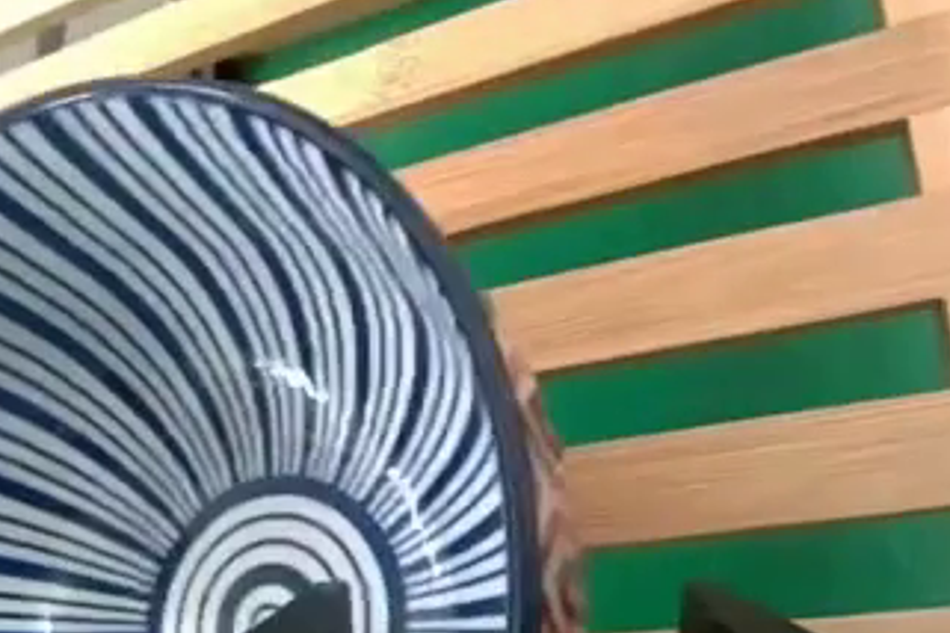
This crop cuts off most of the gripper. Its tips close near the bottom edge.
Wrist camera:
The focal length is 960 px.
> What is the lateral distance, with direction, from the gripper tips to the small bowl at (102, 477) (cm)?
5.9 centimeters to the left to line up with the small bowl at (102, 477).
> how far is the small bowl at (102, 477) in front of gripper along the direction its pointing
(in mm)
The small bowl at (102, 477): 36 millimeters.
